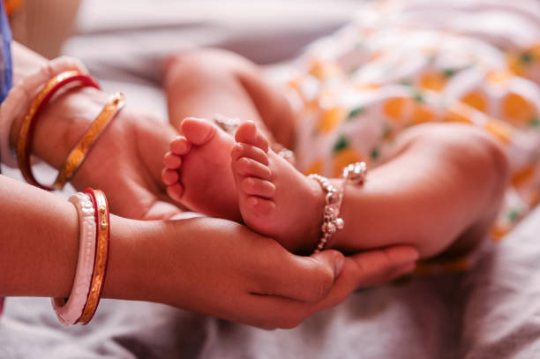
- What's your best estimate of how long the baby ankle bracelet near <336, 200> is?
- 2.0 inches
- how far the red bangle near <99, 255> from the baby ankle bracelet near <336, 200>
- 5.3 inches
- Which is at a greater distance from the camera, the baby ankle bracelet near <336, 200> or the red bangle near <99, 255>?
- the baby ankle bracelet
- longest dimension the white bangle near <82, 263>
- 2.3 inches
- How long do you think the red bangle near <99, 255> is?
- 2.4 inches
